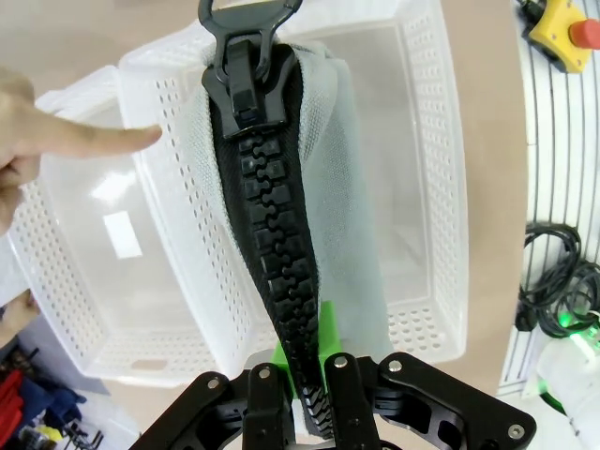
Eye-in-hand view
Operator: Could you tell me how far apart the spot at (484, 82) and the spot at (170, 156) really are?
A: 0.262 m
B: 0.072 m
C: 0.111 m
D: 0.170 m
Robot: A
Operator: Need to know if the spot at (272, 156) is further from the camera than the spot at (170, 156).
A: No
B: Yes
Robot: A
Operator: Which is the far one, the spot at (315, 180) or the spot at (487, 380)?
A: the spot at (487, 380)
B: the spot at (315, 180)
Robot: A
